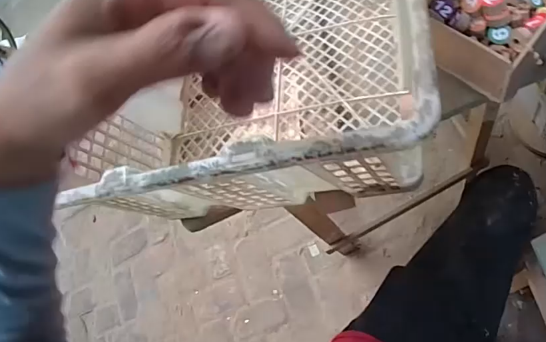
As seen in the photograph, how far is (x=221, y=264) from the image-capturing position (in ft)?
4.095

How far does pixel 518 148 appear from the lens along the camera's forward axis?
1041 mm

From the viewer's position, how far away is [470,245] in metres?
0.512

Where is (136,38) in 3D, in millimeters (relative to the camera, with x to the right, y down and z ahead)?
(-46, -43, 124)

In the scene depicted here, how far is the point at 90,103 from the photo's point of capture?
124 millimetres

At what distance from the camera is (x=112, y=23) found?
0.417ft

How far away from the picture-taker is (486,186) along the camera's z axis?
562 millimetres

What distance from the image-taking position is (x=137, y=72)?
12.3 centimetres

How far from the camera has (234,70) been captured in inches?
6.53

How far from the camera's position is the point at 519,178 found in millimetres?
549
